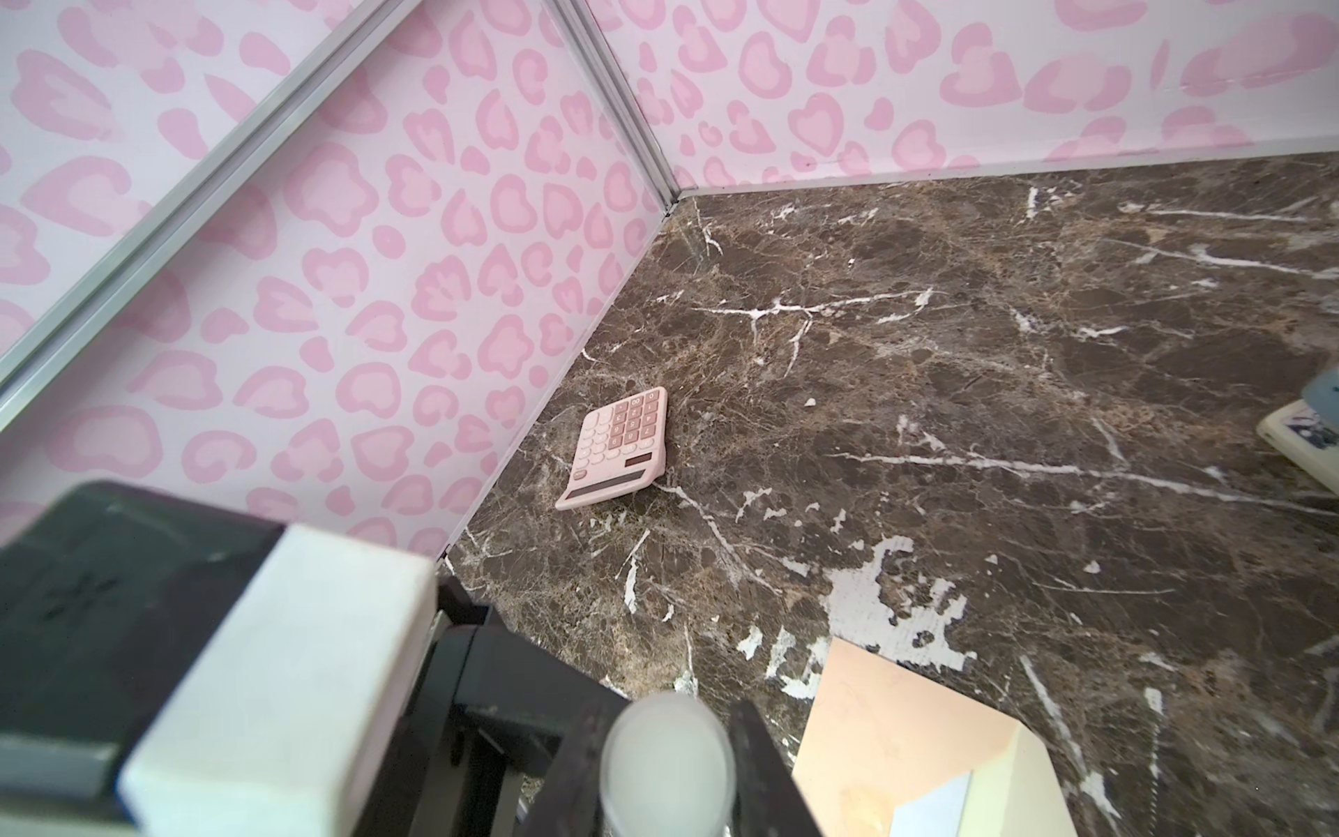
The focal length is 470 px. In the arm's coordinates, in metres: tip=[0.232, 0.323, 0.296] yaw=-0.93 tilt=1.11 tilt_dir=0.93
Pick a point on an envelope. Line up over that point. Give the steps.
Envelope: pixel (913, 759)
Where the gripper would land: (660, 688)
Offset right in the image ≈ 0.015 m
Offset up in the image ≈ -0.019 m
Image right, in the arm's axes = (cos(yaw), sin(yaw)) = (cos(-0.93), sin(-0.93)) = (0.598, -0.802)
Image up, in the arm's axes = (-sin(yaw), cos(yaw)) = (0.802, 0.598)
Move = offset right * image right + offset up * image up = 0.015 * (0.598, -0.802) + (-0.019) * (0.802, 0.598) = (-0.006, -0.023) m
New position = tip + move = (0.232, 0.323) + (-0.006, -0.023) = (0.226, 0.300) m
Length of the move = sqrt((-0.006)^2 + (-0.023)^2) = 0.024 m
Lined up already (within 0.02 m)? 0.024 >= 0.02, so no
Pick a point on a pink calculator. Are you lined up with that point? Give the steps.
Pink calculator: pixel (621, 446)
Where the gripper would land: (660, 688)
Offset right in the image ≈ -0.212 m
Offset up in the image ≈ 0.251 m
Image right, in the arm's axes = (cos(yaw), sin(yaw)) = (cos(-0.93), sin(-0.93)) = (0.598, -0.802)
Image up, in the arm's axes = (-sin(yaw), cos(yaw)) = (0.802, 0.598)
Move = offset right * image right + offset up * image up = -0.212 * (0.598, -0.802) + 0.251 * (0.802, 0.598) = (0.075, 0.320) m
New position = tip + move = (0.232, 0.323) + (0.075, 0.320) = (0.307, 0.643) m
Length of the move = sqrt(0.075^2 + 0.320^2) = 0.329 m
Lined up (within 0.02 m)? 0.329 >= 0.02, so no
